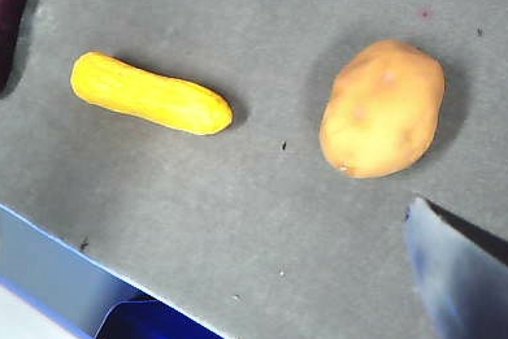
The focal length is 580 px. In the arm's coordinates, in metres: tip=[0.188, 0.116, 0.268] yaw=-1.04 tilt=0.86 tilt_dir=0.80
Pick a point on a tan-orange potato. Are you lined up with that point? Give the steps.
Tan-orange potato: at (382, 109)
Where the gripper would land if it went straight down: (324, 315)
Error right in the picture ≈ 0.047 m
Error up in the picture ≈ 0.102 m
Picture right, in the arm's axes = (cos(yaw), sin(yaw)) = (cos(-1.04), sin(-1.04)) = (0.506, -0.862)
Picture up, in the arm's axes = (-sin(yaw), cos(yaw)) = (0.862, 0.506)
Move = error right × picture right + error up × picture up = 0.047 × (0.506, -0.862) + 0.102 × (0.862, 0.506) = (0.112, 0.011) m
Target = tip + move = (0.188, 0.116) + (0.112, 0.011) = (0.300, 0.127) m
Length of the move = √(0.112² + 0.011²) = 0.113 m
Lined up (within 0.02 m)? 0.113 ≥ 0.02, so no
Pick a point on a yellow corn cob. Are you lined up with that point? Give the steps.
Yellow corn cob: at (151, 94)
Where the gripper would land if it went straight down: (324, 315)
Error right in the picture ≈ -0.105 m
Error up in the picture ≈ 0.144 m
Picture right, in the arm's axes = (cos(yaw), sin(yaw)) = (cos(-1.04), sin(-1.04)) = (0.506, -0.862)
Picture up, in the arm's axes = (-sin(yaw), cos(yaw)) = (0.862, 0.506)
Move = error right × picture right + error up × picture up = -0.105 × (0.506, -0.862) + 0.144 × (0.862, 0.506) = (0.071, 0.163) m
Target = tip + move = (0.188, 0.116) + (0.071, 0.163) = (0.259, 0.279) m
Length of the move = √(0.071² + 0.163²) = 0.178 m
Lined up (within 0.02 m)? 0.178 ≥ 0.02, so no
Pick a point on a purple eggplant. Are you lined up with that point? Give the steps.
Purple eggplant: at (0, 20)
Where the gripper would land if it went straight down: (324, 315)
Error right in the picture ≈ -0.248 m
Error up in the picture ≈ 0.234 m
Picture right, in the arm's axes = (cos(yaw), sin(yaw)) = (cos(-1.04), sin(-1.04)) = (0.506, -0.862)
Picture up, in the arm's axes = (-sin(yaw), cos(yaw)) = (0.862, 0.506)
Move = error right × picture right + error up × picture up = -0.248 × (0.506, -0.862) + 0.234 × (0.862, 0.506) = (0.076, 0.332) m
Target = tip + move = (0.188, 0.116) + (0.076, 0.332) = (0.264, 0.448) m
Length of the move = √(0.076² + 0.332²) = 0.341 m
Lined up (within 0.02 m)? 0.341 ≥ 0.02, so no
